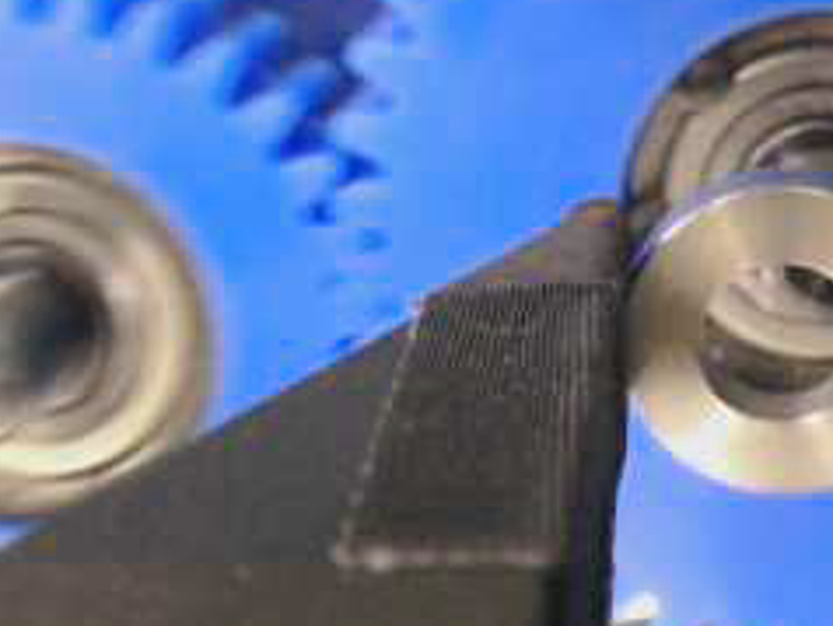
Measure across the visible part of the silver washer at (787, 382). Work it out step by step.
Actual size ≈ 2.3 cm
Edge pixels: (787, 180), (787, 494)
Apparent size = 494 − 180 = 314 px
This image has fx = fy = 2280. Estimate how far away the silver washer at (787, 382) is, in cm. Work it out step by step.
Depth = focal length × actual size ÷ apparent size = 2280 × 2.3 ÷ 314 = 16.7 cm
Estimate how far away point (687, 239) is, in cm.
16.5
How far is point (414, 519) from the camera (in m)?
0.099
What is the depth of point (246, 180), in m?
0.191
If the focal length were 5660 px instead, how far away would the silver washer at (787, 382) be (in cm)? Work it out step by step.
Depth = focal length × actual size ÷ apparent size = 5660 × 2.3 ÷ 314 = 41.5 cm
